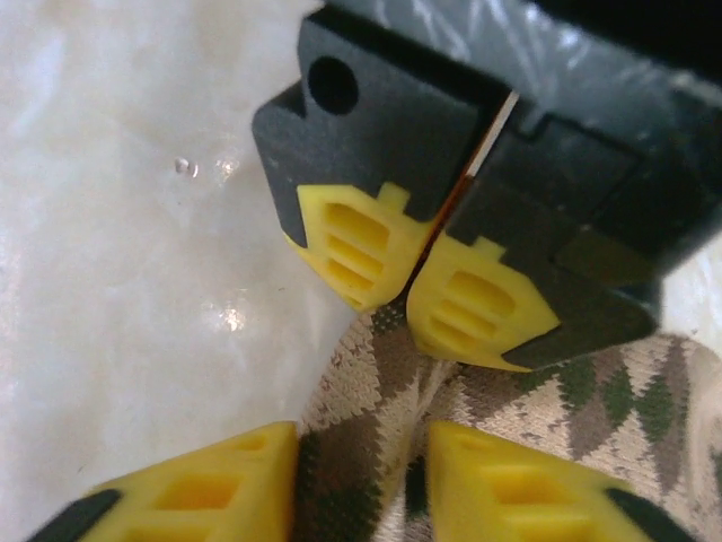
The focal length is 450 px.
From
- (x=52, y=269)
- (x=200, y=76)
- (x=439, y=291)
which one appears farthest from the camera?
(x=200, y=76)

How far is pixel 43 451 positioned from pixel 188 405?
3.0cm

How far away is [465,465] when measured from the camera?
2.78 inches

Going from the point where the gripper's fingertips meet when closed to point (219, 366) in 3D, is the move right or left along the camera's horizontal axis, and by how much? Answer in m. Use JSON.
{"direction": "left", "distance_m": 0.035}

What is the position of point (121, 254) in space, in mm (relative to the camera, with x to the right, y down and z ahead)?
(-57, -5, 106)

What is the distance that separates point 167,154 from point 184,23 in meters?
0.04

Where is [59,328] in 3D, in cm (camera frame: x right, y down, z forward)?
(-6.8, 1.2, 9.9)

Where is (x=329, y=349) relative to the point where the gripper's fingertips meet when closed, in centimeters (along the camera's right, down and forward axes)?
(-0.9, -1.6, 2.3)

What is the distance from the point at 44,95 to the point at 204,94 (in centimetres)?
3.8

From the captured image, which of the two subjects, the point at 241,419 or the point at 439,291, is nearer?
the point at 439,291

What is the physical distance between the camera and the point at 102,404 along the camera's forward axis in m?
0.10

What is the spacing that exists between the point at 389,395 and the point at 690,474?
0.306 feet

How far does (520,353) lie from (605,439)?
0.193 ft

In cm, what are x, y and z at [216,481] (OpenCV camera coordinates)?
(-2.3, 3.2, 6.8)

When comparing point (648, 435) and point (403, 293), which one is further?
point (648, 435)

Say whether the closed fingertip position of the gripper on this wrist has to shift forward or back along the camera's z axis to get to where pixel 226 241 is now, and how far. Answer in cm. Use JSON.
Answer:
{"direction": "forward", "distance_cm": 2.1}

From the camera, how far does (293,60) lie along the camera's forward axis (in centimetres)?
13.1

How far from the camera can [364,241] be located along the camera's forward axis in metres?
0.07

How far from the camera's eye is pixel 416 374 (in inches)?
3.85

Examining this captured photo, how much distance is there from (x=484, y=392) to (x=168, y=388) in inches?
3.04

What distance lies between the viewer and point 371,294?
8.9cm

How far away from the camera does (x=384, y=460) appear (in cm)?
8.8

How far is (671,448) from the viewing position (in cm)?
12.0

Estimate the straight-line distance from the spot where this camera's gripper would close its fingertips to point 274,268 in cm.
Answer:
5.0

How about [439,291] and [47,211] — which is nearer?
[439,291]

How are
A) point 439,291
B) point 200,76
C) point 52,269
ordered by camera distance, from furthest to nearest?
point 200,76
point 52,269
point 439,291

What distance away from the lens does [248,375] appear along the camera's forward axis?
0.11 metres
